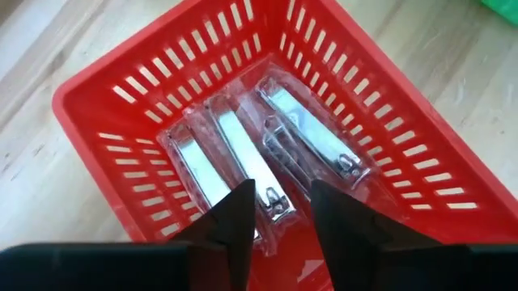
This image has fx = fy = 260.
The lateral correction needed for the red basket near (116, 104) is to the left.
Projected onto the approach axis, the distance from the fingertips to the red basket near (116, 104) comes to 1.7 centimetres.
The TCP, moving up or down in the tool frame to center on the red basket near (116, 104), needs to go 3.4 centimetres up.
